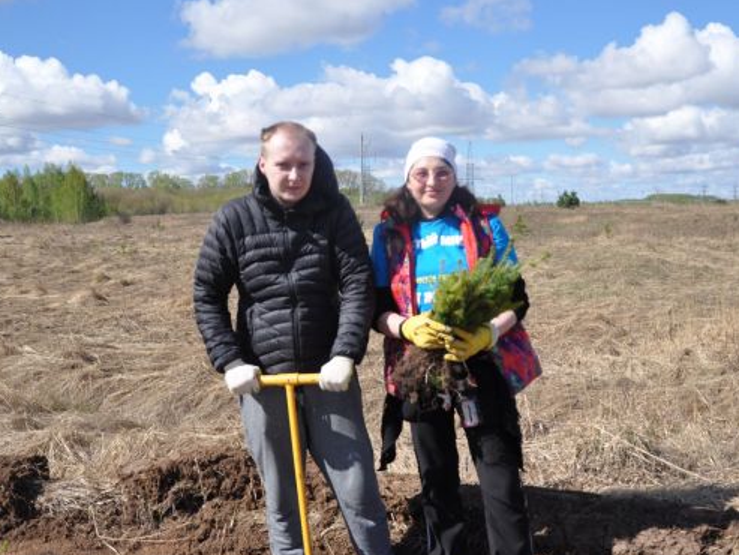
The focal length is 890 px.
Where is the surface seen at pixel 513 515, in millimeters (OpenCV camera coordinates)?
(557, 919, 3405)

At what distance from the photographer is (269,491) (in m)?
3.76

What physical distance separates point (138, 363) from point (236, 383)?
18.9 ft

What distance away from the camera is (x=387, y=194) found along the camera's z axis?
3602mm

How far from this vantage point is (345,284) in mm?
3472

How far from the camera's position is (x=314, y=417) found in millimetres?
3640

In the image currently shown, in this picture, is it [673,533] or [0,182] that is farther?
[0,182]

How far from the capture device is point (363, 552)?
3749 millimetres

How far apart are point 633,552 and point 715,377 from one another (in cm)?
389

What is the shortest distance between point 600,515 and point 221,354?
6.25 feet

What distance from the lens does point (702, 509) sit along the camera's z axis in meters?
3.97

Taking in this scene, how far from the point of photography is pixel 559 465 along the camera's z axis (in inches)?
200

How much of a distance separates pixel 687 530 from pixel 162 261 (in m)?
16.4

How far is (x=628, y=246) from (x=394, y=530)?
15.0 m

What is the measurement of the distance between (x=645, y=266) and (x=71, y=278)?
10.2 metres

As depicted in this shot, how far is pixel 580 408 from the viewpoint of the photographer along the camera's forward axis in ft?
22.2

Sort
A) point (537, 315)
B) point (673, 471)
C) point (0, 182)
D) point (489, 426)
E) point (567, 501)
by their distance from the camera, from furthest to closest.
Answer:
point (0, 182) → point (537, 315) → point (673, 471) → point (567, 501) → point (489, 426)

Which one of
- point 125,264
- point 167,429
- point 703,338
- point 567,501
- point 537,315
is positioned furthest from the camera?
point 125,264

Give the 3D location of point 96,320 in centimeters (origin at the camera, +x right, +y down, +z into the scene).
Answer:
(-344, 54, 1137)

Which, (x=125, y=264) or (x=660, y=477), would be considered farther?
(x=125, y=264)

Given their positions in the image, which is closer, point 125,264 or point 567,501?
point 567,501

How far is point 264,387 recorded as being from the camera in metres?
3.58

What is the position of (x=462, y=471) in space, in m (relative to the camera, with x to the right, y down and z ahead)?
(0.55, 1.14, 5.19)
